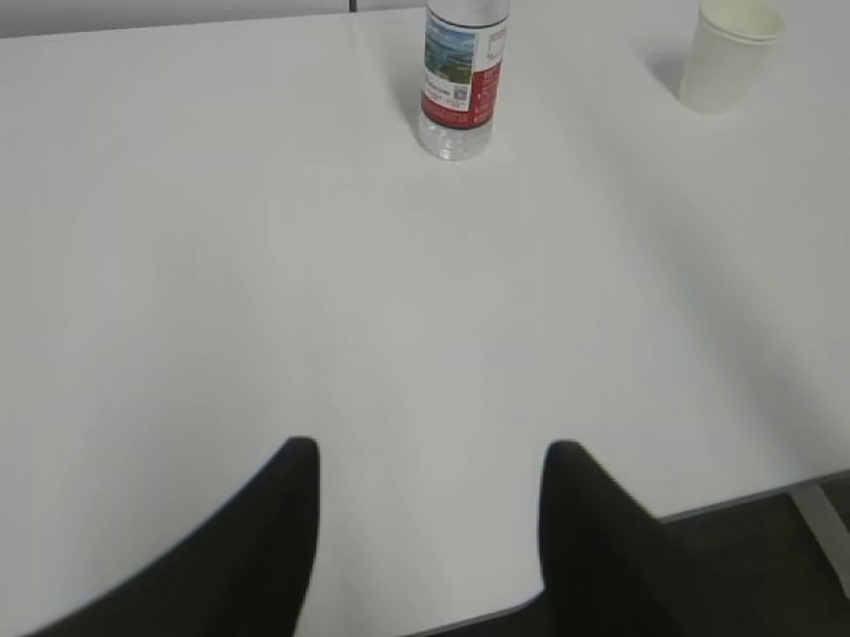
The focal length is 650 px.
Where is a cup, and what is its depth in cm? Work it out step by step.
Location: (728, 53)
Edge pixels: (694, 30), (755, 74)
Size in the image = √((755 - 694)² + (74 - 30)²) = 75 px
Actual size ≈ 6.5 cm
Distance = focal length × actual size / size in the image = 650 × 6.5 / 75 = 56.3 cm
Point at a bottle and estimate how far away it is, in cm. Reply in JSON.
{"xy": [460, 82], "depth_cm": 48.2}
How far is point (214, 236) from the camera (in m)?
0.48
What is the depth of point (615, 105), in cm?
60.2
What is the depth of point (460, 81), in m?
0.48
